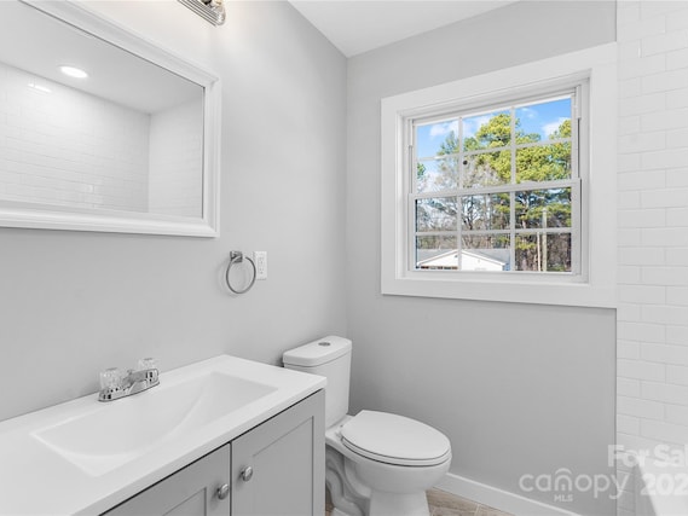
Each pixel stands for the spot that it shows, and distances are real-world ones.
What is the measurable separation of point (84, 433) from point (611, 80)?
2261mm

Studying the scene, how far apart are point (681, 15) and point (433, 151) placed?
113 cm

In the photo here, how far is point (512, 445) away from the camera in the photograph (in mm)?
1767

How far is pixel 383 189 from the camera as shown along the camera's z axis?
6.92 ft

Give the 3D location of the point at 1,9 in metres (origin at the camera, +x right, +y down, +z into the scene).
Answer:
(-0.82, -0.60, 0.86)

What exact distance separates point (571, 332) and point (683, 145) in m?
0.88

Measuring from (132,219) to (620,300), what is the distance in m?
1.92

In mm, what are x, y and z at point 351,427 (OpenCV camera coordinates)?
(35, 777, 1637)

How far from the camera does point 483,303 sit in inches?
72.5

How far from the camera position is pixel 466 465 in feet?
6.15

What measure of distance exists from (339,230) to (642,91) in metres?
1.55

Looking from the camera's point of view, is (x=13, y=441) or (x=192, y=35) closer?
(x=13, y=441)

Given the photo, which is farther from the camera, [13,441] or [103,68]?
[103,68]

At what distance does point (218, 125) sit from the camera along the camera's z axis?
54.1 inches

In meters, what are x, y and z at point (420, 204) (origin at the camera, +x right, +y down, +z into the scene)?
(0.46, -0.32, 2.16)

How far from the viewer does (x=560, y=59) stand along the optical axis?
1644 mm

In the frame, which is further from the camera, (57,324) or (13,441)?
(57,324)

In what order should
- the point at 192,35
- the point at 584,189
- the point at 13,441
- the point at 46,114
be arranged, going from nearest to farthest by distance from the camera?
the point at 13,441, the point at 46,114, the point at 192,35, the point at 584,189

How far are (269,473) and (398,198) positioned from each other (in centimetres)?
157

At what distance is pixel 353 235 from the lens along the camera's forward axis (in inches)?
88.0

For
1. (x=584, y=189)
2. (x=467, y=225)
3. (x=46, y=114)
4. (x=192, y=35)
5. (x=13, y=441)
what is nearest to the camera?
(x=13, y=441)

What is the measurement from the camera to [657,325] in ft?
4.80

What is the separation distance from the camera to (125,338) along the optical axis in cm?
110
